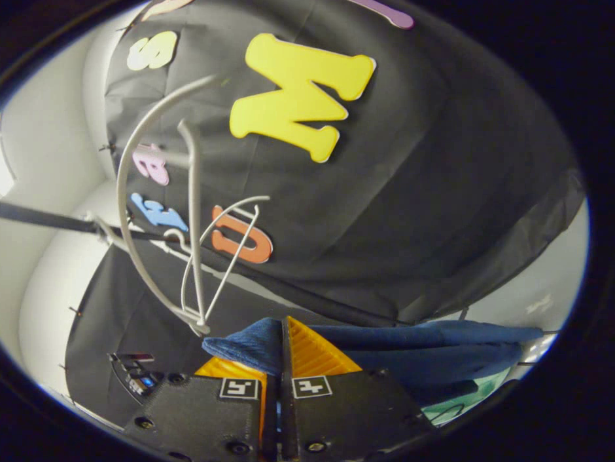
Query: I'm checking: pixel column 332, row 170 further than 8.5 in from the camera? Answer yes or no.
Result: Yes.
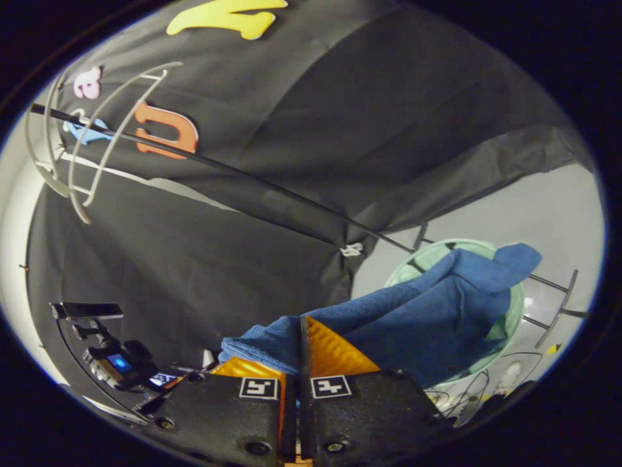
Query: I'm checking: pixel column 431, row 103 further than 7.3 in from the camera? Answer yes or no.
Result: Yes.
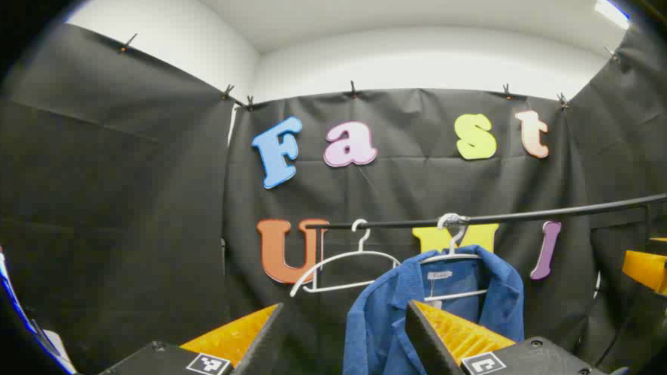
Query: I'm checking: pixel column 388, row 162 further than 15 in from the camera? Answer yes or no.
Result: Yes.
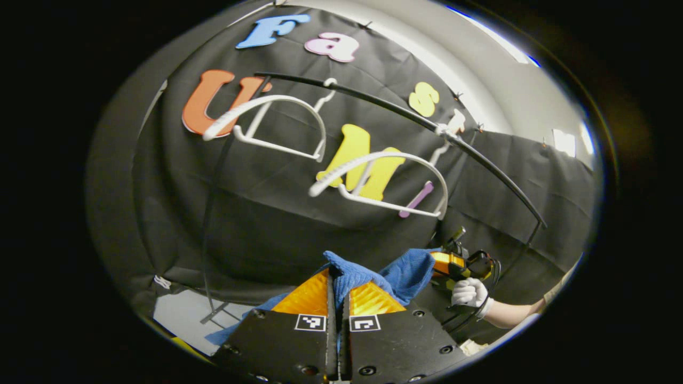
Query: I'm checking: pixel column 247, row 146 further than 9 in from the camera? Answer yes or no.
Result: Yes.
